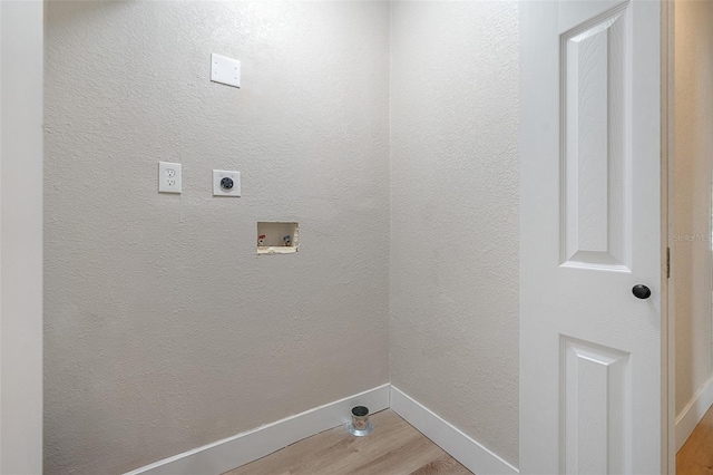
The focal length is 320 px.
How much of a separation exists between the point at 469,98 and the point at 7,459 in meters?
1.72

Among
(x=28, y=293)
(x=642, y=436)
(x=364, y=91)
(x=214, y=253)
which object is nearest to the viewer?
(x=28, y=293)

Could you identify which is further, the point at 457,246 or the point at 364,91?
the point at 364,91

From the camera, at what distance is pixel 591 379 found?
100cm

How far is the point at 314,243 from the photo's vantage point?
1613mm

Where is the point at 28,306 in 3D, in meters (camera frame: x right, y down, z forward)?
(-0.66, 0.14, 0.65)

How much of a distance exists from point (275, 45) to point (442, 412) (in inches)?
74.7

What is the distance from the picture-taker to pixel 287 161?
153cm

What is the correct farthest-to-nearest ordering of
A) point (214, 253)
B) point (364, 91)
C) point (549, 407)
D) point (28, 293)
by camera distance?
1. point (364, 91)
2. point (214, 253)
3. point (549, 407)
4. point (28, 293)

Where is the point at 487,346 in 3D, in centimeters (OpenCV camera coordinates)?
(54, 45, 133)

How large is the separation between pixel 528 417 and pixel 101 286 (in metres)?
1.62

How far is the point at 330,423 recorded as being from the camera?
1656 mm

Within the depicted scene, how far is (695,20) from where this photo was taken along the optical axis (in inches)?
61.6

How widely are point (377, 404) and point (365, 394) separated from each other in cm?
10

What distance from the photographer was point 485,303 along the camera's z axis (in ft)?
4.36

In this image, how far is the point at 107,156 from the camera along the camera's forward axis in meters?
1.16

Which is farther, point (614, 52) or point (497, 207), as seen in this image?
point (497, 207)

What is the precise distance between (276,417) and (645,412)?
1389mm

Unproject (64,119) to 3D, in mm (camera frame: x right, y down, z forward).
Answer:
(-998, -401, 1096)

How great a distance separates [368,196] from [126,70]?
1.16 metres

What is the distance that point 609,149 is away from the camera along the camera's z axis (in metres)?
0.94

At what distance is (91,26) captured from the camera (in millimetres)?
1134

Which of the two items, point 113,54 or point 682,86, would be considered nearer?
point 113,54
